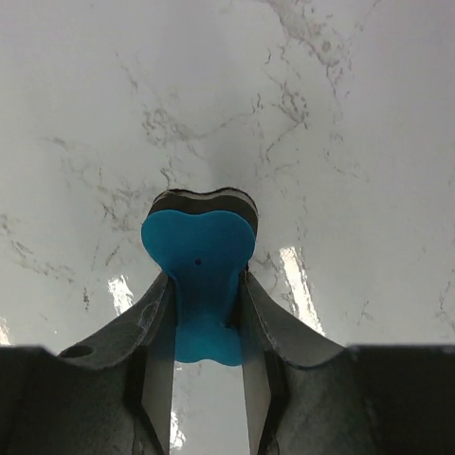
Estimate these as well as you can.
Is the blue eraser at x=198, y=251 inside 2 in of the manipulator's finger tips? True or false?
True.
